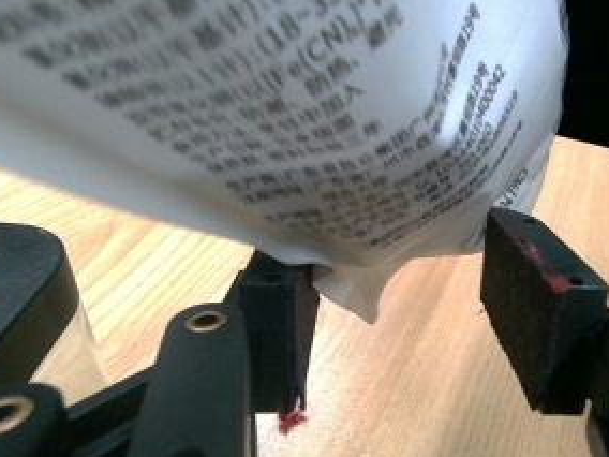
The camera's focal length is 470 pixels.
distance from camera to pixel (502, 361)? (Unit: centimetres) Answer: 18.5 cm
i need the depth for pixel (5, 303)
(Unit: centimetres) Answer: 9.9 cm
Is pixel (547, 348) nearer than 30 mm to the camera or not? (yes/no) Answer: No
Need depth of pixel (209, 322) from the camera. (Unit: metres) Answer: 0.075 m
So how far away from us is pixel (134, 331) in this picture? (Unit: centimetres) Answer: 20.0 cm
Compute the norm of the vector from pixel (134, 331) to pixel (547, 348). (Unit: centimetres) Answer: 16.9 cm
